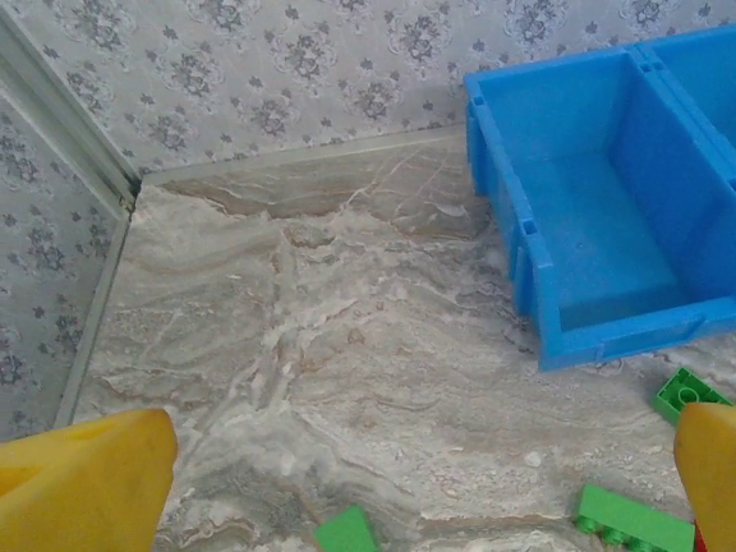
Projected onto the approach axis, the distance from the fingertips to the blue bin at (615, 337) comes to 21.1 centimetres.
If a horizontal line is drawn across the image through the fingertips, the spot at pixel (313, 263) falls above it.
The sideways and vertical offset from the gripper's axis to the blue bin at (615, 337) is 13.1 centimetres to the right and 13.0 centimetres down.
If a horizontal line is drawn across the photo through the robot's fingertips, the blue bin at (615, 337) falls above it.
